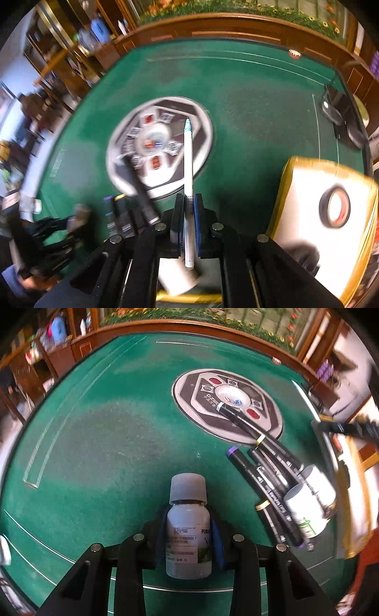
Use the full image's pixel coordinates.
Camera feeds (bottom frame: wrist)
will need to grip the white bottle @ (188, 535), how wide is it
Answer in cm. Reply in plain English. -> Just about 3 cm.
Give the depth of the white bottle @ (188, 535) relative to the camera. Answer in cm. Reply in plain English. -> The camera is 9 cm from the white bottle @ (188, 535).
